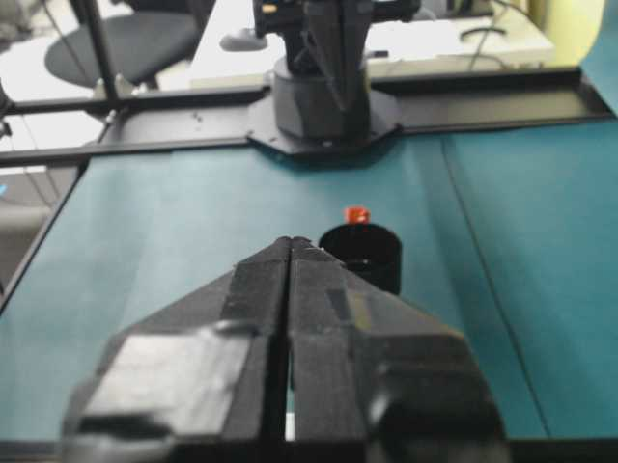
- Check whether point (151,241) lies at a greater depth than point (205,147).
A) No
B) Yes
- A
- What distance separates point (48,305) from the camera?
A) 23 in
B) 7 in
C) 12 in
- A
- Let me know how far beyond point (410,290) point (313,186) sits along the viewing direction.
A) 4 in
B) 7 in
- B
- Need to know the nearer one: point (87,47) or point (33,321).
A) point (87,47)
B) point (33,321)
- B
